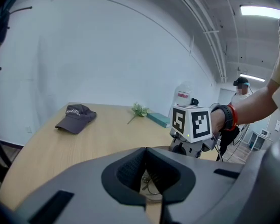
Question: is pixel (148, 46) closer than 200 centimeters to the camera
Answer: yes

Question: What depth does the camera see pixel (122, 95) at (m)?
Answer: roughly 1.070 meters

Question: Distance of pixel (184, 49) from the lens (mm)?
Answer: roughly 1357 millimeters

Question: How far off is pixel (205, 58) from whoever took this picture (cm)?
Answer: roughly 192.3 centimeters

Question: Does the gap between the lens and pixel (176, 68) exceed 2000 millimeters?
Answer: no

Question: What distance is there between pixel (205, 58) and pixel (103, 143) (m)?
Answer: roughly 3.738 meters

